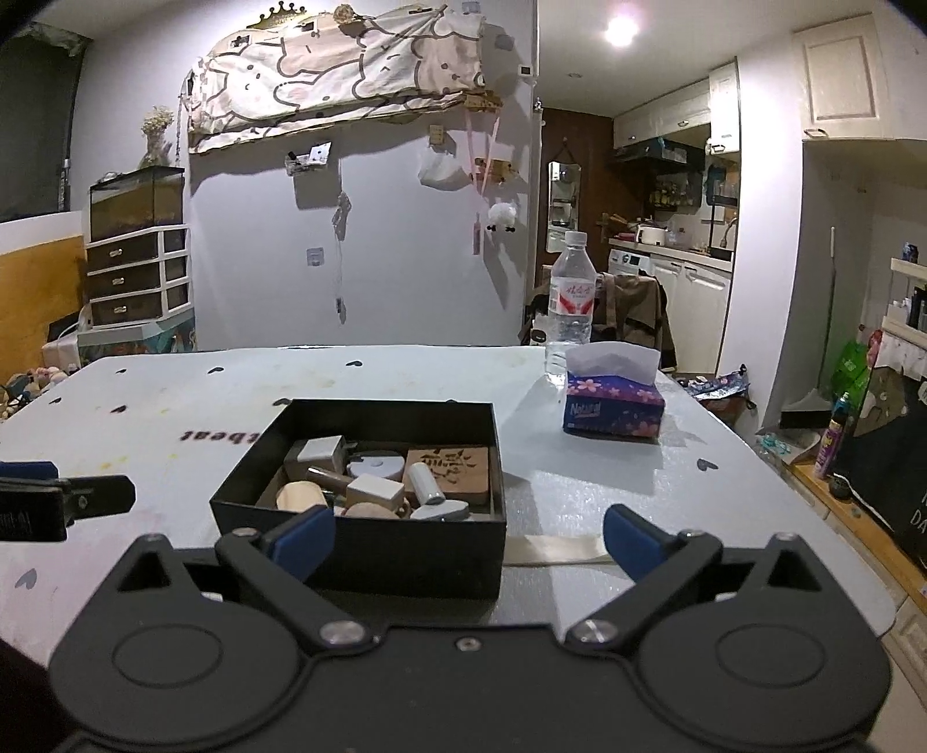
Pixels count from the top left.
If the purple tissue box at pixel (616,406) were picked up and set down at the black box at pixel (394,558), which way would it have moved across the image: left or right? Left.
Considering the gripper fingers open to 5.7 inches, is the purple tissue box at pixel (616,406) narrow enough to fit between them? Yes.
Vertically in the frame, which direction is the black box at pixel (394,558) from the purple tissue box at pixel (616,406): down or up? Down.
